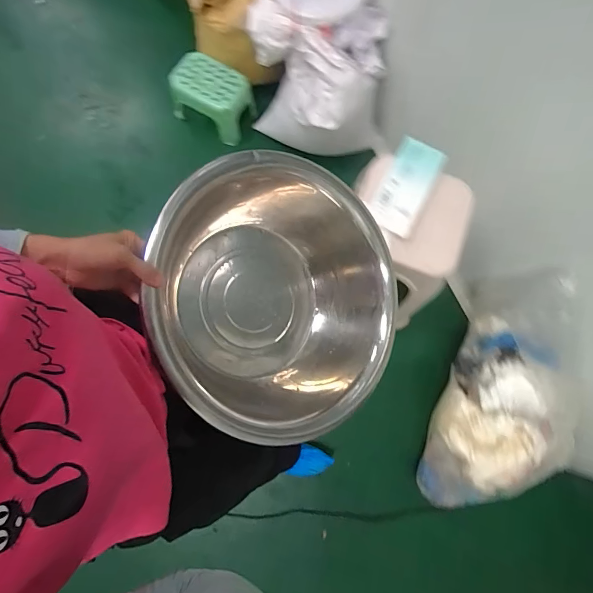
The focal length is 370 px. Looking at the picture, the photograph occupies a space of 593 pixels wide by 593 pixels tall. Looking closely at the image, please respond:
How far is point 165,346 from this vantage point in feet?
1.447

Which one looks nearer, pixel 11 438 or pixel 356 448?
pixel 11 438

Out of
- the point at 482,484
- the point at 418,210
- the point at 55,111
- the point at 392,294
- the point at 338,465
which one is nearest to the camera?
the point at 392,294

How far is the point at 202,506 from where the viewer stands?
51.6 cm

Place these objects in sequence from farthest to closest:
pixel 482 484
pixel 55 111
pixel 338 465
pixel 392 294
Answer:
pixel 55 111 → pixel 338 465 → pixel 482 484 → pixel 392 294

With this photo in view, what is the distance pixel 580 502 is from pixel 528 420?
322mm

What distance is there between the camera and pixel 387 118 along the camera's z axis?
133.8 cm

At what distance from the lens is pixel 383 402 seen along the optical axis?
53.76 inches

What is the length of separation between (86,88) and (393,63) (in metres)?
1.170

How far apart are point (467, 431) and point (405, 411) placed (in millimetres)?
268

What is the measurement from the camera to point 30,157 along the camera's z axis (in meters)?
1.363

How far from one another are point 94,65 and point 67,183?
0.530 meters

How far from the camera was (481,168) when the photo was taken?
1.025 meters

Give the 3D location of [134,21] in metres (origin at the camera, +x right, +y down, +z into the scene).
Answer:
(-0.651, -1.106, 1.475)

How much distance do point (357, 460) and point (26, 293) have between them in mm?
1202

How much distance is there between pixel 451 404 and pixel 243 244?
85.9 centimetres

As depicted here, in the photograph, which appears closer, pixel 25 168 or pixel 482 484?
pixel 482 484

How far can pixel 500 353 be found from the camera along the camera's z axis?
1069 millimetres

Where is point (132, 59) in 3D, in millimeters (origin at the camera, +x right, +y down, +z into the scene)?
(-656, -953, 1469)

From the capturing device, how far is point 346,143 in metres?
1.453

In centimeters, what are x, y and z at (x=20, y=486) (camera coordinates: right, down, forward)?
(-14.1, 9.7, 18.7)

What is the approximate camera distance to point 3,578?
169 millimetres
